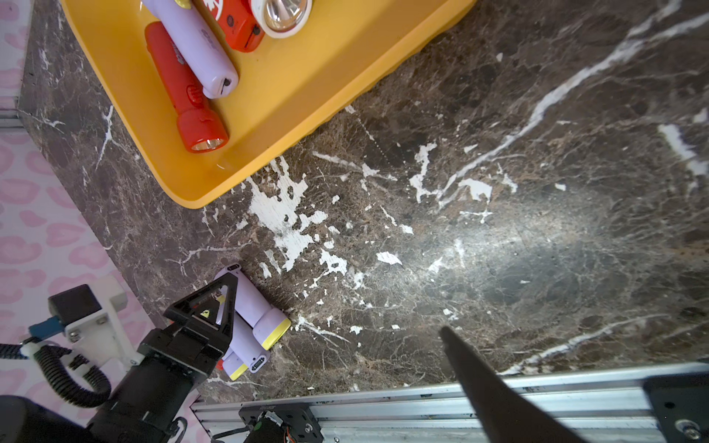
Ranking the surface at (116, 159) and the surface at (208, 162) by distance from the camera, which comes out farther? The surface at (116, 159).
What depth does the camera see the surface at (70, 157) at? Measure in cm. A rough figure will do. 47 centimeters.
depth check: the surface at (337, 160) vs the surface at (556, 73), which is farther The surface at (337, 160).
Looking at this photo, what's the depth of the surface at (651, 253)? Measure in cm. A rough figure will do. 18 centimeters.
